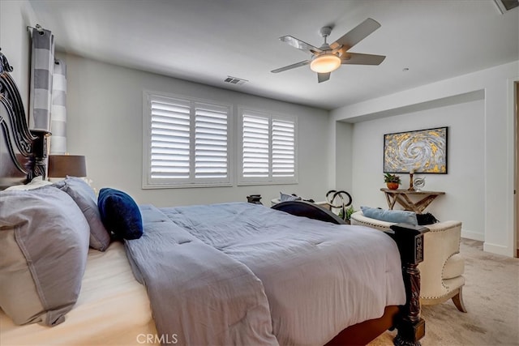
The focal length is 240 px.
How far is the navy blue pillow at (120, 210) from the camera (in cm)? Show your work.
Endpoints: (119, 190), (119, 239)
Physical size ≈ 29.2 cm
Apparent size = 239 - 190 = 49 px
Distance from the camera = focal length × physical size / apparent size = 240 × 29.2 / 49 = 143.0 cm
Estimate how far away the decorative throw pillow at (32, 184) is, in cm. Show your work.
Endpoints: (5, 190), (48, 179)
Physical size ≈ 32.8 cm
Apparent size = √((48 - 5)² + (190 - 179)²) = 44 px
Distance from the camera = focal length × physical size / apparent size = 240 × 32.8 / 44 = 178.9 cm
